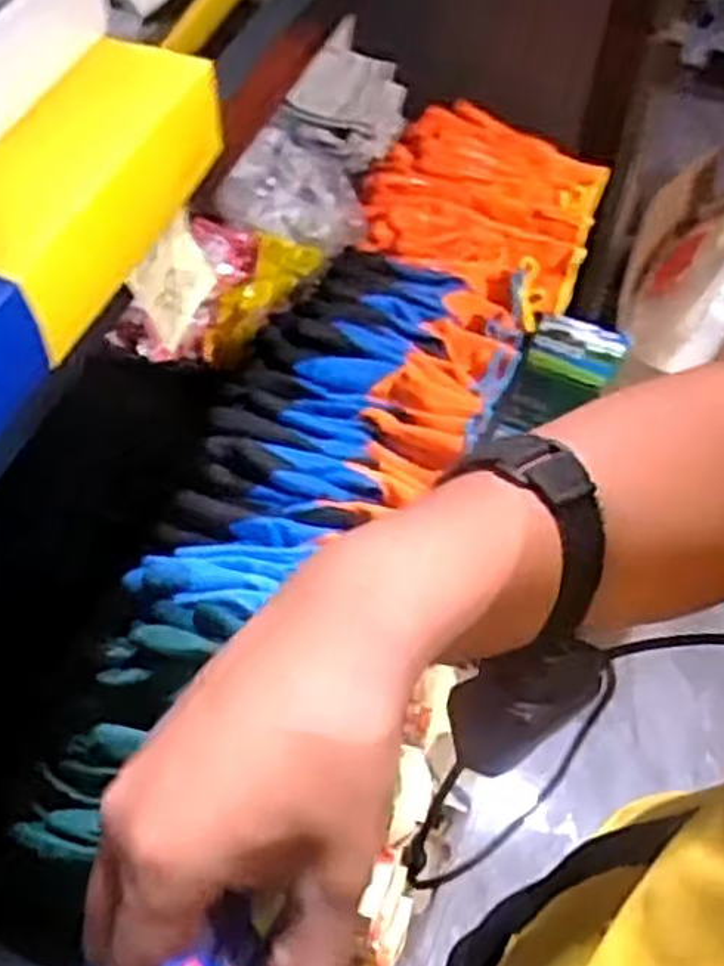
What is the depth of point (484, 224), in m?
1.097
